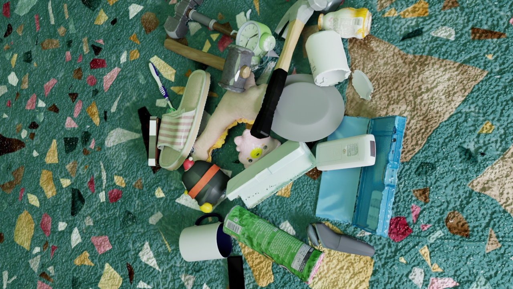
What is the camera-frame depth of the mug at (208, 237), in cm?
85.8
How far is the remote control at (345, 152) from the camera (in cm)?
74.3
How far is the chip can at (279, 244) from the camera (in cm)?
79.5
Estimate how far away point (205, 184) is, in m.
0.804
